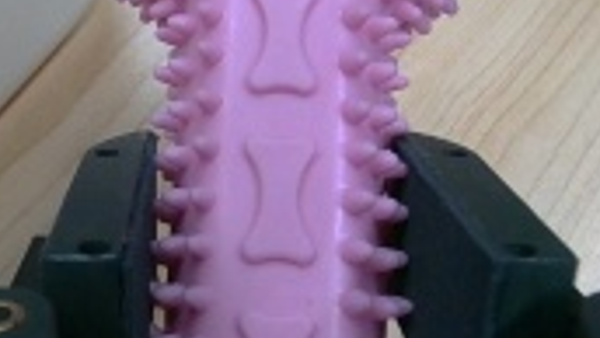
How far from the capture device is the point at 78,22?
216mm

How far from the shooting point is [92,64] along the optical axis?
0.21 m

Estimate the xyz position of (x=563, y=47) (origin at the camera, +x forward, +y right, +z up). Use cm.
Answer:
(22.9, 7.5, 3.5)

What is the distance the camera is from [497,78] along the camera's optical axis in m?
0.22

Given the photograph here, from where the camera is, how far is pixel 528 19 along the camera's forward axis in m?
0.23

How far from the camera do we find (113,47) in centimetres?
21.5

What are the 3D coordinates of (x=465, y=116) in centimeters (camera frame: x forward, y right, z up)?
(21.9, 4.5, 1.5)

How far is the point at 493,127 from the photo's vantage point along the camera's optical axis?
218mm

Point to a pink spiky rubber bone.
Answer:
(280, 130)

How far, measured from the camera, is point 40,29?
0.19 m

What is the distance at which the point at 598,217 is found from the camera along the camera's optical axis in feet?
0.70
